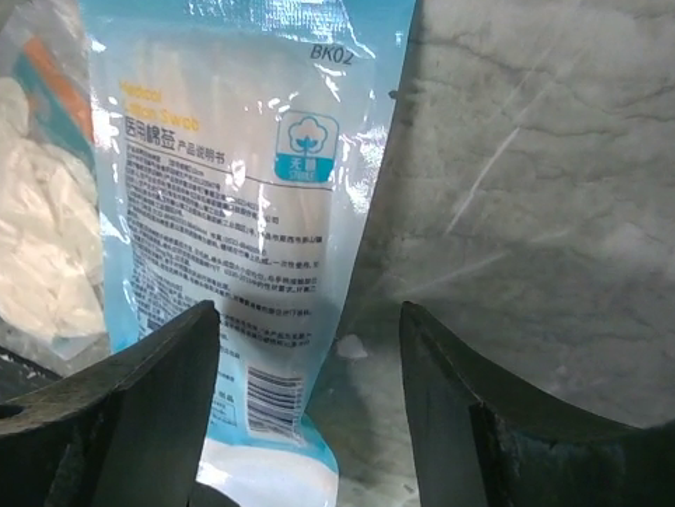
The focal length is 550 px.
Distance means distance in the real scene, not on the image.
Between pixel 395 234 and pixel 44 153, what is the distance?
12.1 cm

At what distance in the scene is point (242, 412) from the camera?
6.64 inches

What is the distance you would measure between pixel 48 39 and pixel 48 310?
9.8 cm

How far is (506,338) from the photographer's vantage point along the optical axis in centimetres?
14.7

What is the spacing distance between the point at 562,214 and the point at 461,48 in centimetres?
4.5

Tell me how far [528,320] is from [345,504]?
0.104m

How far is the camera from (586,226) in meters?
0.128

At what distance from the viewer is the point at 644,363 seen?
0.445 feet

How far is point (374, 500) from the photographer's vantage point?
192 millimetres

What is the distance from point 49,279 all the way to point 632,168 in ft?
0.619

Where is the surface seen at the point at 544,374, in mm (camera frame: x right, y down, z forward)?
(55, 32, 147)

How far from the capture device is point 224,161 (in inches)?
5.62

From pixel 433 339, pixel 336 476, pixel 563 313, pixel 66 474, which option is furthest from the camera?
pixel 336 476

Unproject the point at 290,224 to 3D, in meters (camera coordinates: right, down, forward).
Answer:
(-0.012, -0.007, 0.143)

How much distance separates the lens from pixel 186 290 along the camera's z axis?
16.0cm

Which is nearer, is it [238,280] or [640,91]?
[640,91]

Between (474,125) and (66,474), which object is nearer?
(66,474)

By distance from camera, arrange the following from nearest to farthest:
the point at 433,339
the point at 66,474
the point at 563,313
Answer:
1. the point at 66,474
2. the point at 433,339
3. the point at 563,313

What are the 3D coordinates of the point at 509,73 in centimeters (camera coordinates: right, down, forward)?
(3.8, -3.9, 12.0)

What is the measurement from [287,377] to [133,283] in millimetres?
62

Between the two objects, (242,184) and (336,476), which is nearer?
(242,184)

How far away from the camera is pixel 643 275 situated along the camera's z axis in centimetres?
12.7

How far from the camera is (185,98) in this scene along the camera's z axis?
0.469 ft
